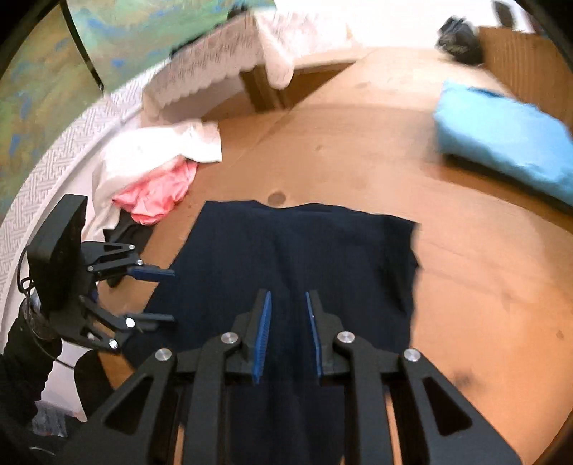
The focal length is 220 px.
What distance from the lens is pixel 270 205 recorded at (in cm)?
28.0

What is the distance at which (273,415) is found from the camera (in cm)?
12.5

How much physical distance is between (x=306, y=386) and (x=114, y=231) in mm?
473

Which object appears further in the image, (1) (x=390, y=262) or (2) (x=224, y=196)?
(2) (x=224, y=196)

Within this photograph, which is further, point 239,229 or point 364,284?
point 239,229

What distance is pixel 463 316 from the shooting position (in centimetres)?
12.1

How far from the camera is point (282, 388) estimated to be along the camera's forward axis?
13.8cm

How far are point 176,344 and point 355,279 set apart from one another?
0.185 meters

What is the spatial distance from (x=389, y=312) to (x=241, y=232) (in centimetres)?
17.3

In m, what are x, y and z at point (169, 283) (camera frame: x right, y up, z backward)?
(-0.145, -0.054, -0.245)

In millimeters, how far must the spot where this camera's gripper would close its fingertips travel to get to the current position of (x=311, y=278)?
59

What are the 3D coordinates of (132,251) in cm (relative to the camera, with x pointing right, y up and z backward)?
(-18.3, -1.3, -21.8)

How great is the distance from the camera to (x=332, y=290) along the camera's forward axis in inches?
6.81

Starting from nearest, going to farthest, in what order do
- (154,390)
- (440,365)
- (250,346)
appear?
1. (154,390)
2. (250,346)
3. (440,365)

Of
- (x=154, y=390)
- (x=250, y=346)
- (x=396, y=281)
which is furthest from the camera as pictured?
(x=396, y=281)

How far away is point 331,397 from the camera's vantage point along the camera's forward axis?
0.407 feet

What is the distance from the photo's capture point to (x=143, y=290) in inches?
10.43

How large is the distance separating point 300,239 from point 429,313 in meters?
0.136

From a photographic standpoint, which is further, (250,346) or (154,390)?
(250,346)

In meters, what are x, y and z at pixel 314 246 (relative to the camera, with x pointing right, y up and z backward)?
(0.027, -0.005, -0.203)

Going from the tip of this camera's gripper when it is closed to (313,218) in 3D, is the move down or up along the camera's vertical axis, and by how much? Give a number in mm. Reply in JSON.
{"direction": "up", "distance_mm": 59}

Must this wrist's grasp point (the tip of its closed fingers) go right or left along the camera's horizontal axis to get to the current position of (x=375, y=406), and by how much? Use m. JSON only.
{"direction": "right", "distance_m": 0.023}

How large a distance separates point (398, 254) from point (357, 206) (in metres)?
0.080

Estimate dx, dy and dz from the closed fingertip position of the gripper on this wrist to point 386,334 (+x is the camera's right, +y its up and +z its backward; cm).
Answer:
(7.3, -3.3, -0.9)

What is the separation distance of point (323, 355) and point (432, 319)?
122 mm

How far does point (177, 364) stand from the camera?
0.209ft

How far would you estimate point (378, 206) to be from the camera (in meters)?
0.223
